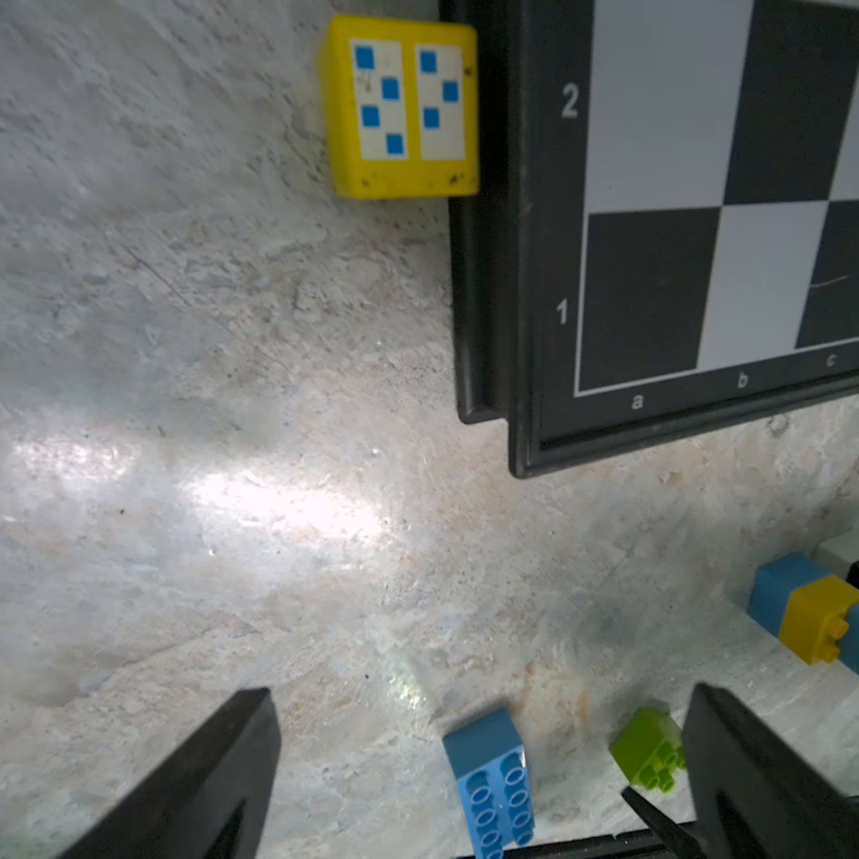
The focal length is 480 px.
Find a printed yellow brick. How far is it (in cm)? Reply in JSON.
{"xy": [818, 603], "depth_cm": 24.4}
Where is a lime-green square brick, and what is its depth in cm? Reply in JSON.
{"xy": [646, 749], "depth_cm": 25.8}
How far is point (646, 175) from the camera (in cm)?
11.0
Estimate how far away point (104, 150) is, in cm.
10.3
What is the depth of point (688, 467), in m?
0.21
